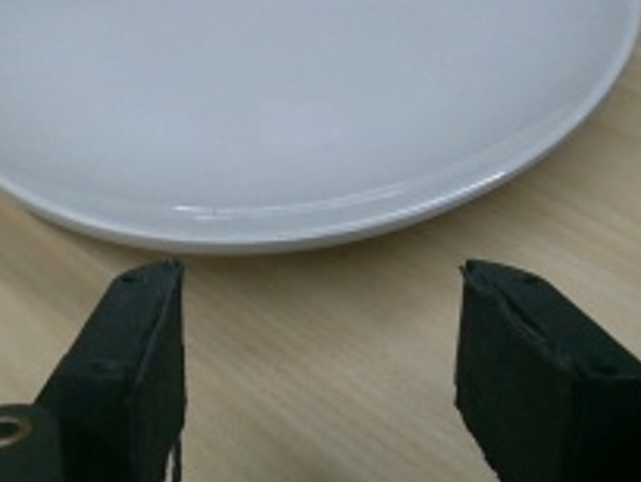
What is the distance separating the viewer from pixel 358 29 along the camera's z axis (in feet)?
0.699

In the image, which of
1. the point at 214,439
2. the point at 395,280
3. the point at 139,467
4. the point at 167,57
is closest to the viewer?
the point at 139,467

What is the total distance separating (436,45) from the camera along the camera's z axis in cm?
20.5

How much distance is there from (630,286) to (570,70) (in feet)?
0.184

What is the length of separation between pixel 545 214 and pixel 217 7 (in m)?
0.124

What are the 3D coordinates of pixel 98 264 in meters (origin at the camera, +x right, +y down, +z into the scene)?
(-0.057, 0.006, 0.169)

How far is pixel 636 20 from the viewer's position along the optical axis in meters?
0.175

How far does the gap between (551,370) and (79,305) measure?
0.401 feet

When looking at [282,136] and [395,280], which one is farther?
[282,136]

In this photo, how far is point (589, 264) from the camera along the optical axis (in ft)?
0.536

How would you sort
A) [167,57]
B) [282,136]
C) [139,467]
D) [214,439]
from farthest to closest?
1. [167,57]
2. [282,136]
3. [214,439]
4. [139,467]

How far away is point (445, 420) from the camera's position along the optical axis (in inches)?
5.60

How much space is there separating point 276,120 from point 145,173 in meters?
0.040

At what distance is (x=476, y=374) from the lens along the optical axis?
0.290ft

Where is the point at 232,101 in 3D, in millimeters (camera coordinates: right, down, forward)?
(-26, -40, 197)

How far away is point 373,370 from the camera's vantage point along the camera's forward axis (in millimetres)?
149

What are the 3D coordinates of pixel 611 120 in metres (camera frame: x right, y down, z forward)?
(0.077, -0.032, 0.190)

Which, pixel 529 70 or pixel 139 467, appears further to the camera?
pixel 529 70

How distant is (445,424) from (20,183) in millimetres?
109

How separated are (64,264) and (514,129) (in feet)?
0.381

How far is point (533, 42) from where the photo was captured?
0.641ft

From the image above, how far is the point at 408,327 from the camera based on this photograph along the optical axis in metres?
0.156
